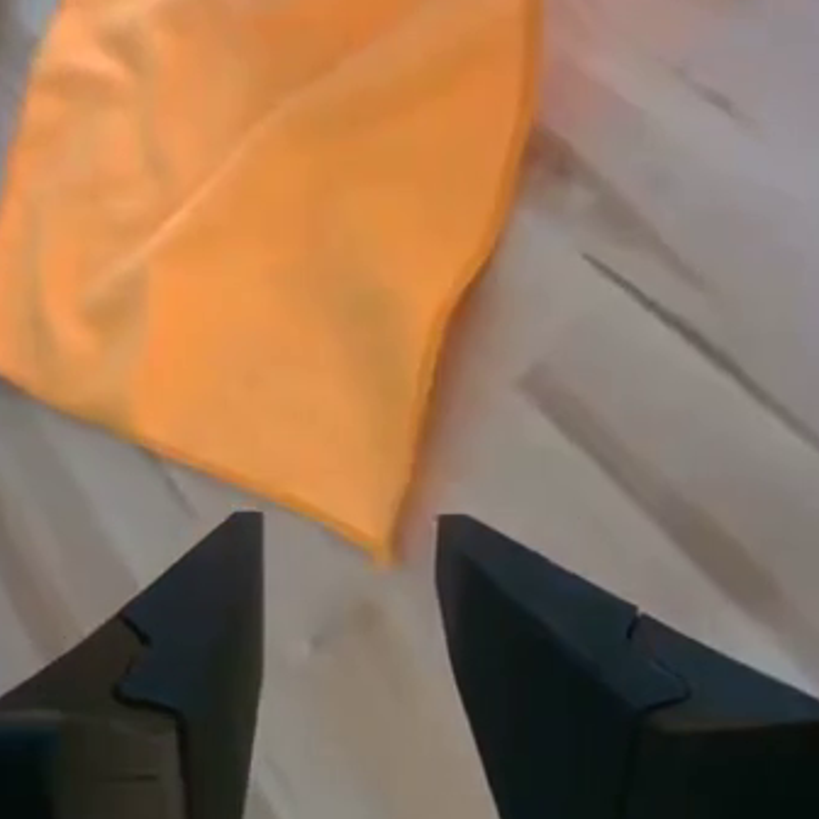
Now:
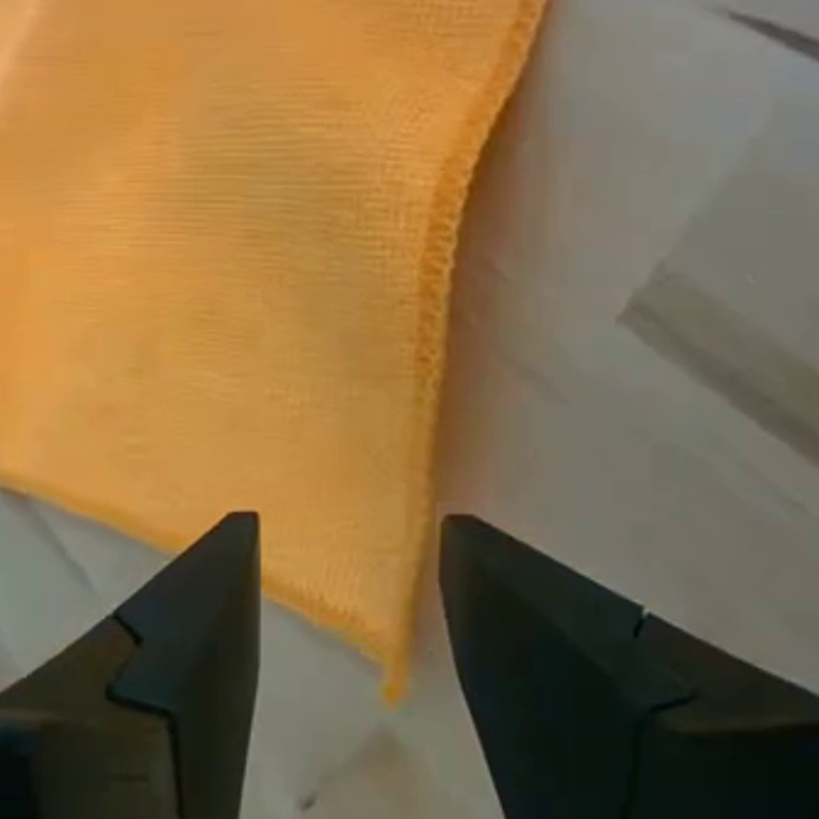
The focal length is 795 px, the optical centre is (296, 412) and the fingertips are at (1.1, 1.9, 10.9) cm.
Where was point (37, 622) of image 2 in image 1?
[152, 547]
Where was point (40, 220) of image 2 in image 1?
[200, 286]
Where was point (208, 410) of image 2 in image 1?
[289, 411]
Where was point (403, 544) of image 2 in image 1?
[394, 493]
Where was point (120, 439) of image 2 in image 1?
[234, 424]
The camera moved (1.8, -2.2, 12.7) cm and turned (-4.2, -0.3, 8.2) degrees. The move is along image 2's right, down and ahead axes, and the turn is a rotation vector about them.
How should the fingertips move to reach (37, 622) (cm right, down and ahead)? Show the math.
In image 1: (152, 547)
Lens distortion: small
Corrected for the turn = (152, 547) rotated by (4.2, 0.3, -8.2) degrees = (174, 506)
Disparity in x = 174 - 37 = 137 px
Pixels from centre = 174 - 296 = -122 px
Depth = (focal length · move right - pixels from centre · move ahead) / disparity = (795 · 1.8 - (-122) · 12.7) / 137 = (1431 - (-1549.4)) / 137 = 2980.4 / 137 = 21.8 cm
Right of the camera = (x - centre x) · depth / focal length = (37 - 296) · 21.8 / 795 = -7.1 cm
Down from the camera = (y - centre y) · depth / focal length = (622 - 412) · 21.8 / 795 = 5.8 cm
Offset = (right, down, depth) - fingertips = (-7.1, 5.8, 21.8) - (1.1, 1.9, 10.9) = (-8.2, 3.9, 10.9) cm
Between the fingers? no
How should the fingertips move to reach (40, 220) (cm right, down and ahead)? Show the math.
In image 1: (200, 286)
Lens distortion: small
Corrected for the turn = (200, 286) rotated by (4.2, 0.3, -8.2) degrees = (182, 241)
Disparity in x = 182 - 40 = 142 px
Pixels from centre = 182 - 296 = -114 px
Depth = (focal length · move right - pixels from centre · move ahead) / disparity = (795 · 1.8 - (-114) · 12.7) / 142 = (1431 - (-1447.8)) / 142 = 2878.8 / 142 = 20.3 cm
Right of the camera = (x - centre x) · depth / focal length = (40 - 296) · 20.3 / 795 = -6.5 cm
Down from the camera = (y - centre y) · depth / focal length = (220 - 412) · 20.3 / 795 = -4.9 cm
Offset = (right, down, depth) - fingertips = (-6.5, -4.9, 20.3) - (1.1, 1.9, 10.9) = (-7.6, -6.8, 9.4) cm
Between the fingers? no
